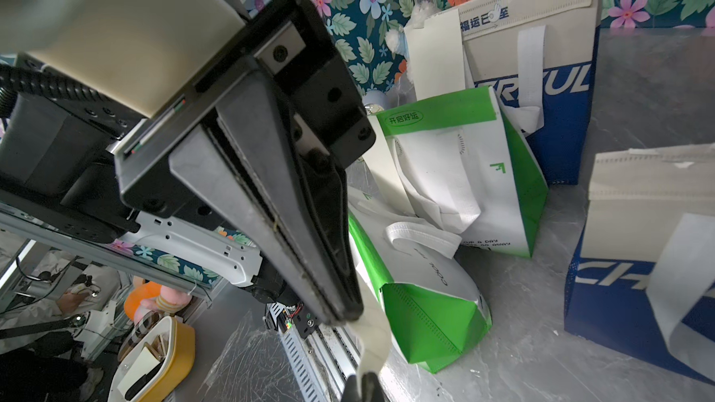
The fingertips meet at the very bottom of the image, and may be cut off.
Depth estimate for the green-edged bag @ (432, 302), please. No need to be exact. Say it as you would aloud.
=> three hundred ten millimetres
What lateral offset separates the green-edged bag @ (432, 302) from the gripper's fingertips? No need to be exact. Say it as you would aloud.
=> eighty-six millimetres to the right
